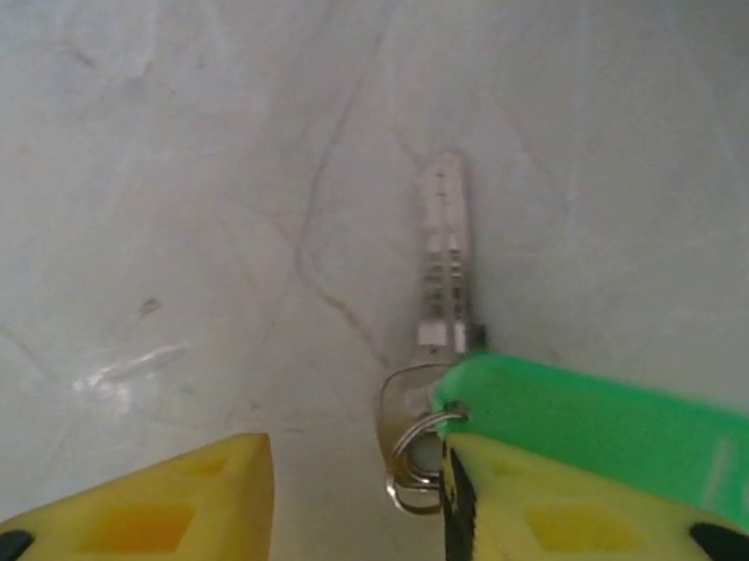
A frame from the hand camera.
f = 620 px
Question: What's the distance to the keys at x=444, y=249 from the camera position?
Answer: 10.1 cm, roughly.

Question: How far off is the bright green plastic tag at x=621, y=433 from whoever took this picture?
Answer: The depth is 9.0 cm.

Question: Move the jaws to point at the bright green plastic tag at x=621, y=433: how far each way?
Answer: It needs 3.9 cm right and 0.6 cm up.

Question: Which side of the fingers is the keys at x=444, y=249 on, and how far over?
Answer: Maybe 1.4 cm right.

Question: Wrist camera view: which way, up or down, to aim the gripper at the keys at x=444, y=249?
Answer: Should be up.

